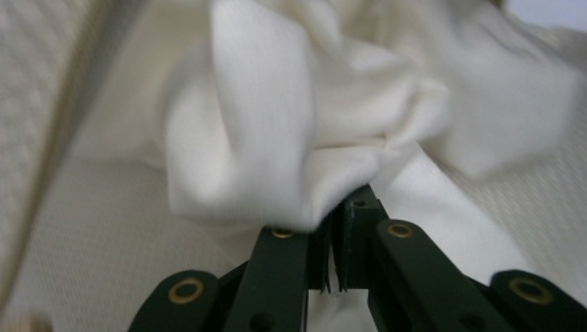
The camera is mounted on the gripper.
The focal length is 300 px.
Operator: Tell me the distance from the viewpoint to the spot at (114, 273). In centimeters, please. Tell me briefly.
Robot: The depth of the spot at (114, 273) is 12.5 cm.
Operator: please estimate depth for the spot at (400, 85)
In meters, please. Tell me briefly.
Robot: The spot at (400, 85) is at a depth of 0.119 m.
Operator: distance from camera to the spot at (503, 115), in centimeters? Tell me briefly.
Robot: The camera sees the spot at (503, 115) at a depth of 12.9 cm.
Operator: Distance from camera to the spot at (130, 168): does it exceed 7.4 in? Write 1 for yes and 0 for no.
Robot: 0
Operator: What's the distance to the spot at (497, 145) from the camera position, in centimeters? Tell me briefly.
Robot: Along the camera's viewing axis, the spot at (497, 145) is 12.5 cm out.
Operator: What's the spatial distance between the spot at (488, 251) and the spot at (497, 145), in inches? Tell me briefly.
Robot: Measured in 3D, the distance from the spot at (488, 251) to the spot at (497, 145) is 1.8 in.
